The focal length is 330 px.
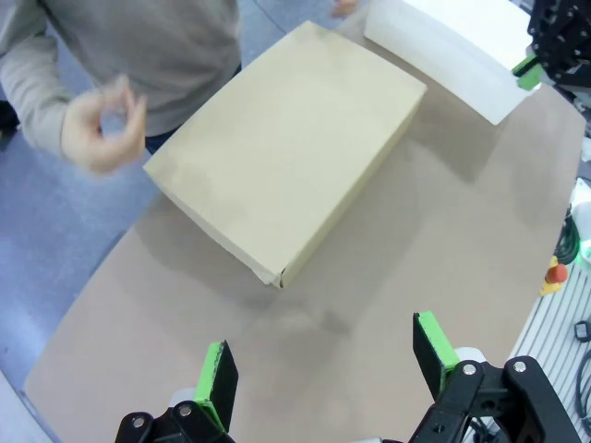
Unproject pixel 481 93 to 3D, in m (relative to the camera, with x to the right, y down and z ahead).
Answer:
(0.341, -0.276, 0.528)

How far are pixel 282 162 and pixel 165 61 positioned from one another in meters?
0.295

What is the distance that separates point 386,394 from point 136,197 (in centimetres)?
134.6

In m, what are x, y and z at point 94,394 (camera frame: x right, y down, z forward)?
(-0.315, 0.237, 0.401)

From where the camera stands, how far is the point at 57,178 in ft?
4.519

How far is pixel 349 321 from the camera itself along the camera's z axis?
1.493 ft

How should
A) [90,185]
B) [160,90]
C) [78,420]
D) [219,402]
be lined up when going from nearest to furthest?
1. [219,402]
2. [78,420]
3. [160,90]
4. [90,185]

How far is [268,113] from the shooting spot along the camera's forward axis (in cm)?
40.2

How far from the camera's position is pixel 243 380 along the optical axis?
0.425 meters

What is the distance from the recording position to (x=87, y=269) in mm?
1273

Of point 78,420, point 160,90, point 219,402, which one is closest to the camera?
point 219,402

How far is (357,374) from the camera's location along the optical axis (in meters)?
0.435

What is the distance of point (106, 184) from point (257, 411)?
138.7cm

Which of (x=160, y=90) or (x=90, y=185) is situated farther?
(x=90, y=185)

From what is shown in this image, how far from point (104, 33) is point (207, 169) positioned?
27.2 cm

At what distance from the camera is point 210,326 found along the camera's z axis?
442mm

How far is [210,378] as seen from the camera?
10.3 cm

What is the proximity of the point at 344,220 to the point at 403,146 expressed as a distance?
0.574ft

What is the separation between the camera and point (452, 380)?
79 millimetres

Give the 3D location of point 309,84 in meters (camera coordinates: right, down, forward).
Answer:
(0.011, -0.208, 0.417)

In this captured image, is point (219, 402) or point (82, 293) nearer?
point (219, 402)

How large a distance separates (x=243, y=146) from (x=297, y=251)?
14.5cm

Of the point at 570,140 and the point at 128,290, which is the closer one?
the point at 128,290
